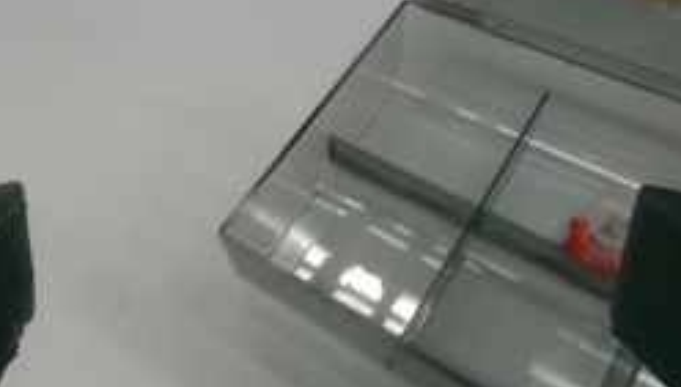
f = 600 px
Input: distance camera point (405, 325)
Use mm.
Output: 214 mm
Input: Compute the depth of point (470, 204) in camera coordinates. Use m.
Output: 0.233 m
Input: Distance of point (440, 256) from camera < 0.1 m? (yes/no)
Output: no
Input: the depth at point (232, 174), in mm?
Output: 249 mm
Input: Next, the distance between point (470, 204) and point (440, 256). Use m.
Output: 0.024 m
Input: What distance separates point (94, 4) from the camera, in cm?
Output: 30.6 cm
